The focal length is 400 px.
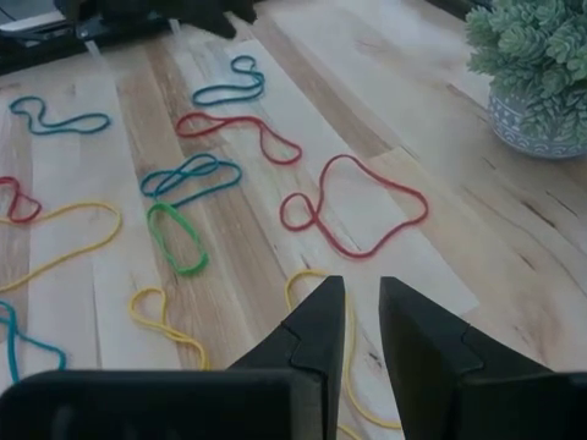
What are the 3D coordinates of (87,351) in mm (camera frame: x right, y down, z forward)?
(-126, 81, 252)

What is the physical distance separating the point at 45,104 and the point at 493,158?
466mm

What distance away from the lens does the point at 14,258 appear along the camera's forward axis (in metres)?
0.312

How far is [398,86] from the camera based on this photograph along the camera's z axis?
0.390 metres

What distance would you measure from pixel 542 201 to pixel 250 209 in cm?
21.5

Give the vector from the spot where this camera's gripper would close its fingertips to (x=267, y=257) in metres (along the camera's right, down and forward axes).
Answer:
(-0.037, 0.007, 0.169)

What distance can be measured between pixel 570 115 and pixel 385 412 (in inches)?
8.18

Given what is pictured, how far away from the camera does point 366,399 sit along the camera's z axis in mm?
206

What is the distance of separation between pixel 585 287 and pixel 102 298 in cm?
30.8

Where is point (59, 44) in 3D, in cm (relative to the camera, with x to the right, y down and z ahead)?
(-29.4, -22.1, 52.4)

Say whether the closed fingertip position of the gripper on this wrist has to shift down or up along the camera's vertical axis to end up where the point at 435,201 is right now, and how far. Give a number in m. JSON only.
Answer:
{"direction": "up", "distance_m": 0.033}

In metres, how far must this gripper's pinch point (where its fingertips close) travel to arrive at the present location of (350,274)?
0.152

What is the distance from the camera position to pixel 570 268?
0.235 meters

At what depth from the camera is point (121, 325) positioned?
0.851 feet

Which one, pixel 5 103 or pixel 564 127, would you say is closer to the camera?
pixel 564 127

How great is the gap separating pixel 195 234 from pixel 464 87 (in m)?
0.286

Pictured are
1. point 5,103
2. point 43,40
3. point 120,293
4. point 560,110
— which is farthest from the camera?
point 43,40

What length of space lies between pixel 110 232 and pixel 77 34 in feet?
1.120

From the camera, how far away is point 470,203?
0.919ft

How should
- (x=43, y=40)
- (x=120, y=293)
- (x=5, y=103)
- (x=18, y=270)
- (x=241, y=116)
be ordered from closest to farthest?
(x=120, y=293) → (x=18, y=270) → (x=241, y=116) → (x=5, y=103) → (x=43, y=40)

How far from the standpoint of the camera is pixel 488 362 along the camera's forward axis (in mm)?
59

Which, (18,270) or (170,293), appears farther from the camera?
(18,270)

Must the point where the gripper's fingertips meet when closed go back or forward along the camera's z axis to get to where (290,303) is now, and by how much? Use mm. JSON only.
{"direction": "forward", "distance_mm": 143}

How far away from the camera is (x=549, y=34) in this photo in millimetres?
223

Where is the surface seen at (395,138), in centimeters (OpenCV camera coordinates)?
(8.9, -7.0, 33.9)

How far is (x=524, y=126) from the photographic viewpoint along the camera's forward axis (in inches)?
10.32

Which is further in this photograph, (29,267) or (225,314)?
(29,267)
